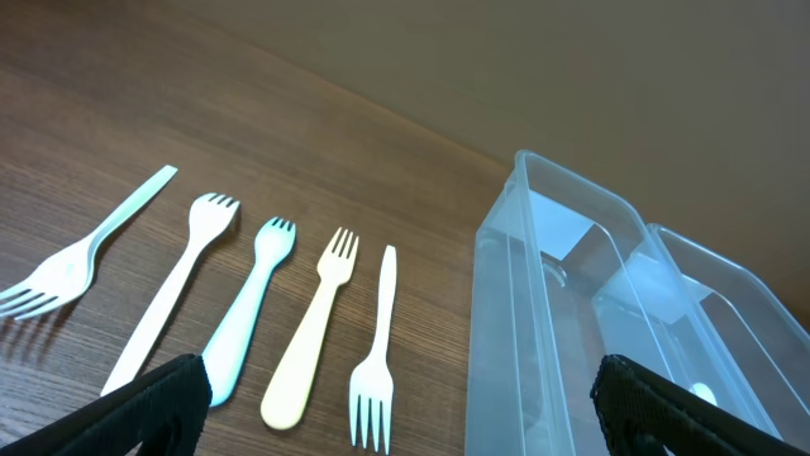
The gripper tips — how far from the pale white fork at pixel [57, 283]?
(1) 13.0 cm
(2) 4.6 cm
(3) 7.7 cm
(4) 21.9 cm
4
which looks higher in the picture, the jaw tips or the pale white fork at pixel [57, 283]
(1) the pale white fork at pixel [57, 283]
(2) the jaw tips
1
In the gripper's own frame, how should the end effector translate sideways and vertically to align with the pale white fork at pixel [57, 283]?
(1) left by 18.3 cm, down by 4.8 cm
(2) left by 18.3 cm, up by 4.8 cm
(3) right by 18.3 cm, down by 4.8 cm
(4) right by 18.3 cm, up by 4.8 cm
1
